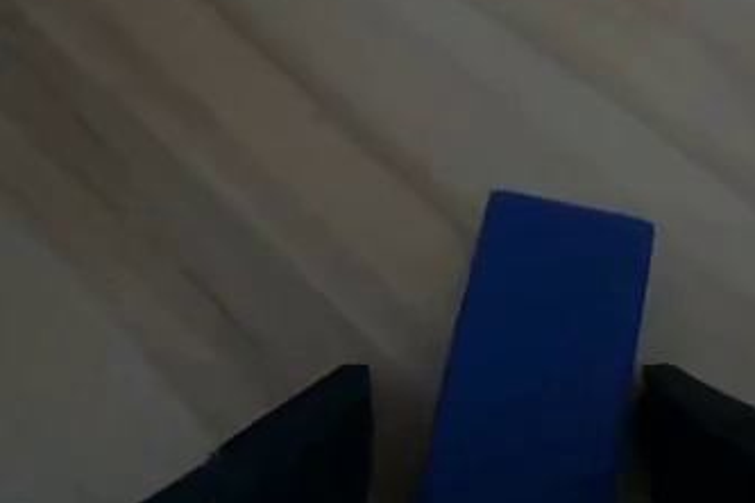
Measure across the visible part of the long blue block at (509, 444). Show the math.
Physical size ≈ 2.3 cm
Opposite edges: (436, 430), (616, 466)
Size in pixels = √((616 − 436)² + (466 − 430)²) = 184 px
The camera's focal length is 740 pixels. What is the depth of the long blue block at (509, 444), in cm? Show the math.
Distance from the camera = focal length × physical size ÷ size in pixels = 740 × 2.3 ÷ 184 = 9.2 cm
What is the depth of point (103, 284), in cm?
11.0
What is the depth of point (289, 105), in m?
0.12
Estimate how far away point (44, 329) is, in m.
0.11
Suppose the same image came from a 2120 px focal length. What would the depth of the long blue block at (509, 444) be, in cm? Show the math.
Distance from the camera = focal length × physical size ÷ size in pixels = 2120 × 2.3 ÷ 184 = 26.5 cm
